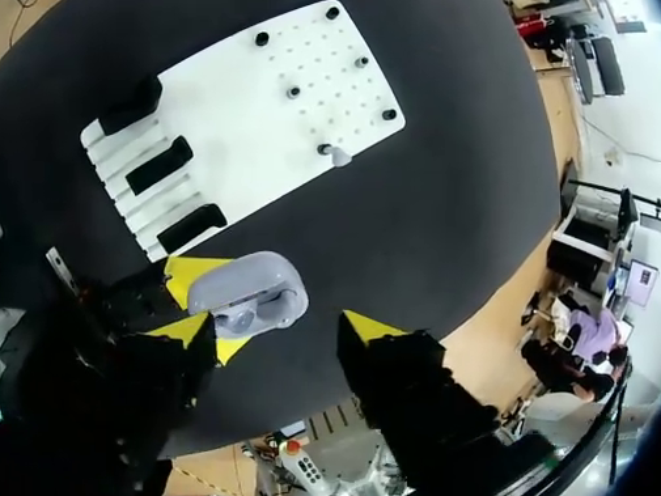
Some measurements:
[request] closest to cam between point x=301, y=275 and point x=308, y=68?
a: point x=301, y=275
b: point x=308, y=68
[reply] b
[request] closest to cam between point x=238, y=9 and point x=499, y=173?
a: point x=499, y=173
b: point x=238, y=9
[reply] b
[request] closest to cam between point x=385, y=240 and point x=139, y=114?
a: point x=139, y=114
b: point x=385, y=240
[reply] a
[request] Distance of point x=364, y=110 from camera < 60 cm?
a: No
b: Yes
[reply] b
